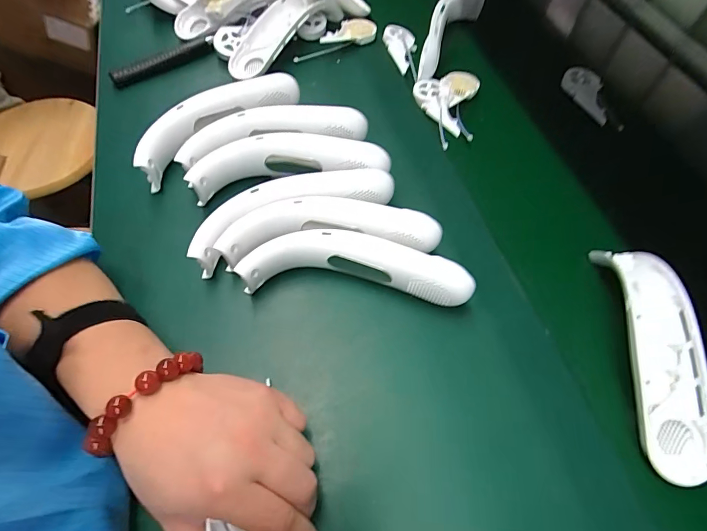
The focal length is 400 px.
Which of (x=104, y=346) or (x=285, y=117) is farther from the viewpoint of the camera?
(x=285, y=117)

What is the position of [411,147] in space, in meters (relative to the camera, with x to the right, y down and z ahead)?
(0.070, -0.142, 0.475)

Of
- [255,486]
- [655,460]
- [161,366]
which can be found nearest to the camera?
[255,486]

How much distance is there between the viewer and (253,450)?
22.9 centimetres

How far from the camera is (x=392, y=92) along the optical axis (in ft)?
1.697

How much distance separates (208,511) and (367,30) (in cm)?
58.9

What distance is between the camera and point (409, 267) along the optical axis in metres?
0.331

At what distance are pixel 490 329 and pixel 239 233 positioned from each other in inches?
9.48

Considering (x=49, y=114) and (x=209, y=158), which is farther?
(x=49, y=114)

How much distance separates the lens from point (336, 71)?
0.550 metres

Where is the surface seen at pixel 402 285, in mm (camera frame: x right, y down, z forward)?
(43, 17, 352)

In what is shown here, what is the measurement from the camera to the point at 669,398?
314 millimetres

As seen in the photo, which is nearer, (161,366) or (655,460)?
(161,366)

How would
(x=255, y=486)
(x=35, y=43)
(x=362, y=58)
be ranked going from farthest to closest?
(x=35, y=43)
(x=362, y=58)
(x=255, y=486)

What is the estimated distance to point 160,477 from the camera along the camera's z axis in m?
0.215

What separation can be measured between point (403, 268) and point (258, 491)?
192 mm

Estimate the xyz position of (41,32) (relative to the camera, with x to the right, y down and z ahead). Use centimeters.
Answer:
(-70.7, -52.9, 89.7)

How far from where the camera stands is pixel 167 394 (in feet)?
0.800

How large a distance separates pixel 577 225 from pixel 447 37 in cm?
48.5

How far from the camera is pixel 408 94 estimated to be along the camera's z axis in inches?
20.32

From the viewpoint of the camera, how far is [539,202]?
1.411 ft

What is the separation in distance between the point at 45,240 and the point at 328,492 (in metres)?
0.274

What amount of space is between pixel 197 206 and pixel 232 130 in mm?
88
